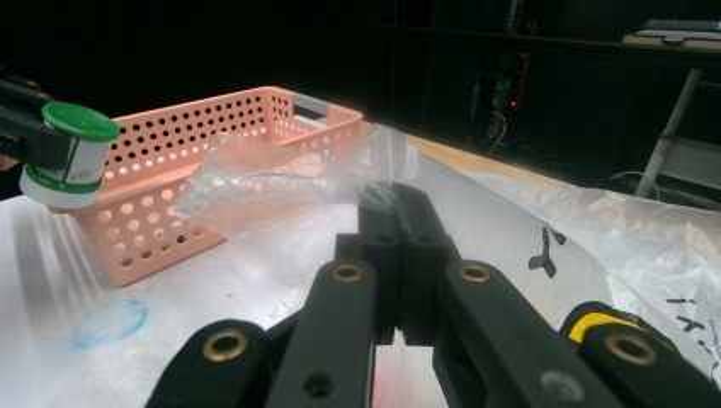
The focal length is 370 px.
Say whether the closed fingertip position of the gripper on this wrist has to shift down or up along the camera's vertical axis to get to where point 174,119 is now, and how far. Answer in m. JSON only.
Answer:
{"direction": "up", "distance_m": 0.114}

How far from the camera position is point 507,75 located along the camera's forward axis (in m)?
1.832

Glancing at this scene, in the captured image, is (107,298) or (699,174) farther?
(699,174)

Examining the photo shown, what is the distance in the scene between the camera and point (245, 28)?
118.4cm

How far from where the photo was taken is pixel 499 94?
183.2cm

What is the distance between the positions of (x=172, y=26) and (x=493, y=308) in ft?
3.961

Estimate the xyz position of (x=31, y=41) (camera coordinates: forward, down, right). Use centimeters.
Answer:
(81.1, -35.7, -72.4)

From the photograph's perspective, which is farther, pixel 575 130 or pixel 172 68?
pixel 575 130

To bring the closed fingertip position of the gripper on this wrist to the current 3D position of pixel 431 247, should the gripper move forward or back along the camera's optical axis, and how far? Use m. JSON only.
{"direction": "back", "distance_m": 0.033}

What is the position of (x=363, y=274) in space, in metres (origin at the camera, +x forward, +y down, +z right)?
(0.073, 0.014, 0.001)

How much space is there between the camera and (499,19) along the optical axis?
5.666ft

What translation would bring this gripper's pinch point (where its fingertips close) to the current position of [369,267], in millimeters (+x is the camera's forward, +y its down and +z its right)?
(-38, 6, -7)

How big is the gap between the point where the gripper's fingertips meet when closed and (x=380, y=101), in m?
1.466

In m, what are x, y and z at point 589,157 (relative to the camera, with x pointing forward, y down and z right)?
(1.621, -0.204, 1.011)

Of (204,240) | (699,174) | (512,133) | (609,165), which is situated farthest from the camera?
(512,133)

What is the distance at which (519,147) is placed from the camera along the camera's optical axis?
1947mm

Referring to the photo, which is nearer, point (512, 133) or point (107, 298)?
point (107, 298)

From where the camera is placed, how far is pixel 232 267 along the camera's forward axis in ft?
1.059

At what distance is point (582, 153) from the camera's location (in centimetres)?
165.4

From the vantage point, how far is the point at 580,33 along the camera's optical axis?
64.35 inches

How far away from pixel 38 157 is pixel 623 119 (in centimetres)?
177.4

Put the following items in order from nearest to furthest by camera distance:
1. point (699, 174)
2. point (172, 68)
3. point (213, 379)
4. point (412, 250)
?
point (213, 379) < point (412, 250) < point (172, 68) < point (699, 174)

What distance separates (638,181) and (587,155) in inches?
9.40

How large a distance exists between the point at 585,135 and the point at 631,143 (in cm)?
20.4

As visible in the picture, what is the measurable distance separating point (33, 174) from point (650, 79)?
1725mm

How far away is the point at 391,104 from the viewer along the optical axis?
1.542 metres

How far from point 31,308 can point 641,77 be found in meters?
1.776
